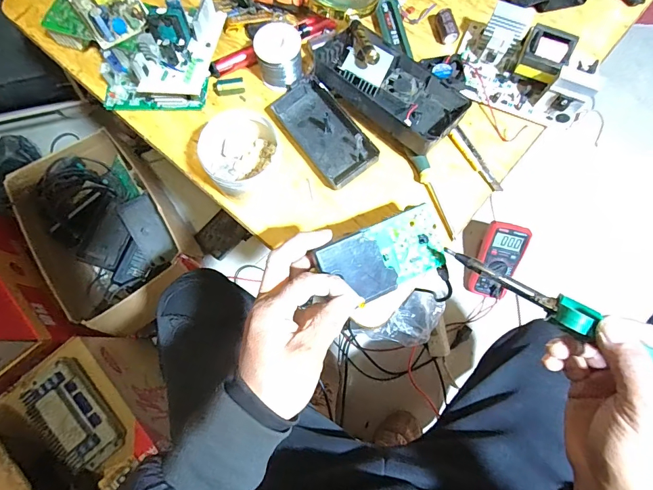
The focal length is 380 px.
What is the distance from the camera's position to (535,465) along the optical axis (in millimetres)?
456

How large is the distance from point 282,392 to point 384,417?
66.4 centimetres

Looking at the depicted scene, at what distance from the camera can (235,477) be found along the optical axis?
282 mm

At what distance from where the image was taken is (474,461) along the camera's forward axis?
47.0 cm

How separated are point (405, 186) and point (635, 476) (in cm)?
30.9

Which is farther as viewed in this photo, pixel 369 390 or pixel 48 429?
pixel 369 390

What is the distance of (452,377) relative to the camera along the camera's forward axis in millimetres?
863

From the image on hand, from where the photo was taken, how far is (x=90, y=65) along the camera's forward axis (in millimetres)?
483

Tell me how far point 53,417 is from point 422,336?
0.664 m

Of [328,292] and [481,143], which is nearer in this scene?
[328,292]

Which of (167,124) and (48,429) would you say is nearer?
(167,124)

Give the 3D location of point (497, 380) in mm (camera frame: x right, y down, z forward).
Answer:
(250, 197, 549)

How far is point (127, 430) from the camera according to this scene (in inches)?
24.07

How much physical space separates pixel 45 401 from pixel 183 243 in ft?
1.158

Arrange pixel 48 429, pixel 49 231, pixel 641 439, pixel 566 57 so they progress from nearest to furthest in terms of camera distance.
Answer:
pixel 641 439, pixel 566 57, pixel 48 429, pixel 49 231

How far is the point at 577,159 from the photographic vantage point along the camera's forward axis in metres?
1.087

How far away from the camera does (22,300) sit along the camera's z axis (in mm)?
703

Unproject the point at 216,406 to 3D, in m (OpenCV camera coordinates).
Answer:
(-0.085, 0.125, 0.290)

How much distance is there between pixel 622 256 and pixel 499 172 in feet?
2.688

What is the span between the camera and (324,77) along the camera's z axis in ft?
1.410

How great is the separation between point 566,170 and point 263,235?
104.9cm

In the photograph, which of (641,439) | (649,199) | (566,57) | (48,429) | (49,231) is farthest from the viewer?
(649,199)

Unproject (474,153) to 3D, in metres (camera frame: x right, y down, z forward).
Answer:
(0.169, -0.104, 0.431)
